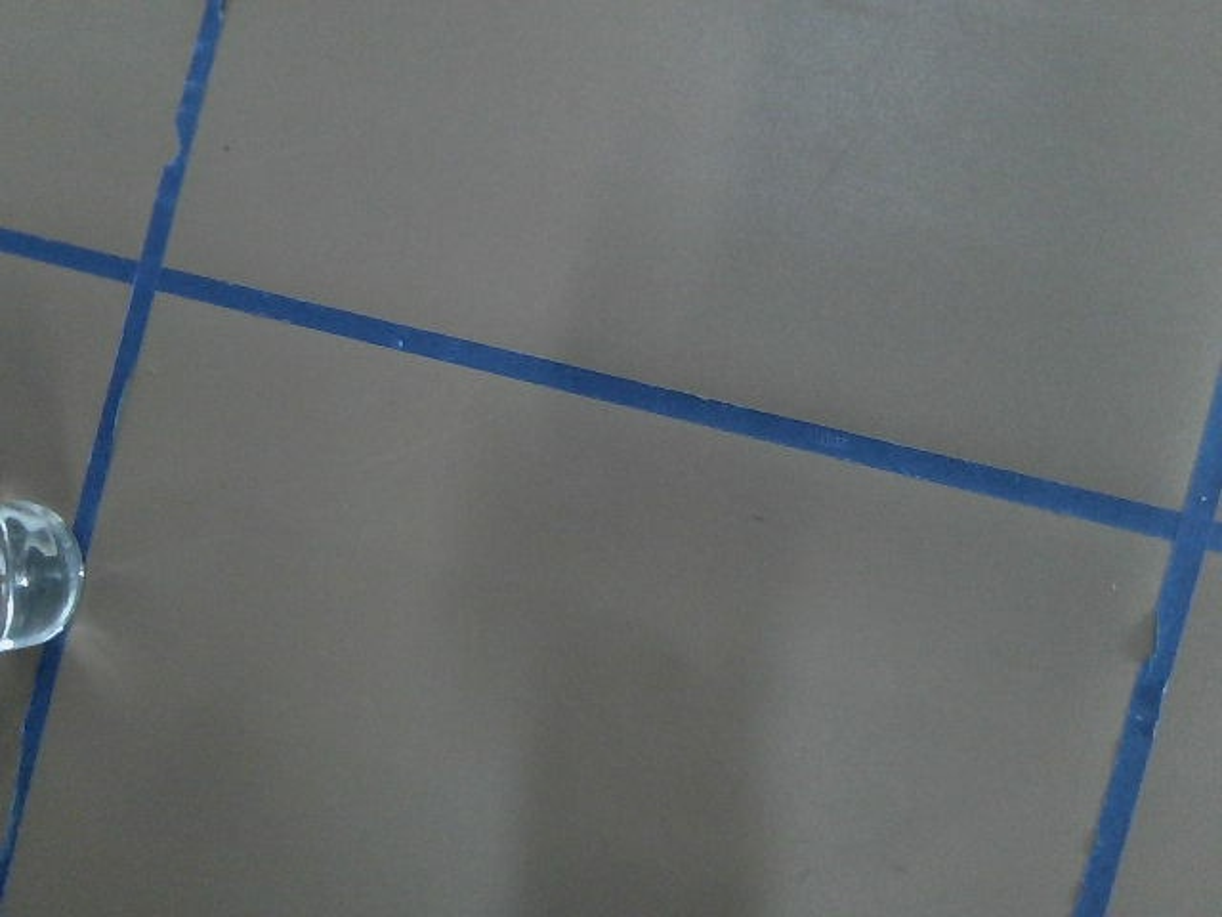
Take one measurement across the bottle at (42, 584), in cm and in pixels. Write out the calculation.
Physical size: about 5.4 cm
Edge pixels: (42, 507), (42, 642)
Size in the image = 642 - 507 = 135 px
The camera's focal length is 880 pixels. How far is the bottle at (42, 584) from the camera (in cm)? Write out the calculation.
Depth = focal length * physical size / size in the image = 880 * 5.4 / 135 = 35.2 cm
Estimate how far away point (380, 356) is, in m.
0.341
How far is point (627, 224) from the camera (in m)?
0.326
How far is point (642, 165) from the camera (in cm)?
32.6
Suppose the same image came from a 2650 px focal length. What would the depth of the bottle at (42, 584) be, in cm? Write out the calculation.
Depth = focal length * physical size / size in the image = 2650 * 5.4 / 135 = 106.0 cm
